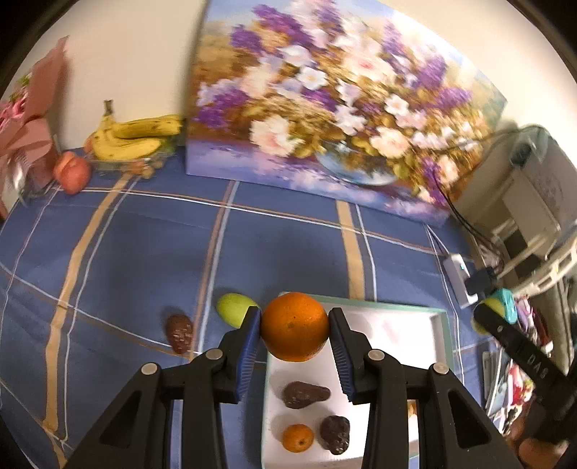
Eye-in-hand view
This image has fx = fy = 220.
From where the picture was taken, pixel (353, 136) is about 32.2 cm away.
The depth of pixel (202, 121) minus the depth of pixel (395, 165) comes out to -6.5 cm.
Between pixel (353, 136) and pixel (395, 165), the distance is 10.1 cm.
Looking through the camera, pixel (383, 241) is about 38.2 cm away.
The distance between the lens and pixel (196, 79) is 23.9 cm.
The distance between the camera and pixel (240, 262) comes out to 29.1 cm.
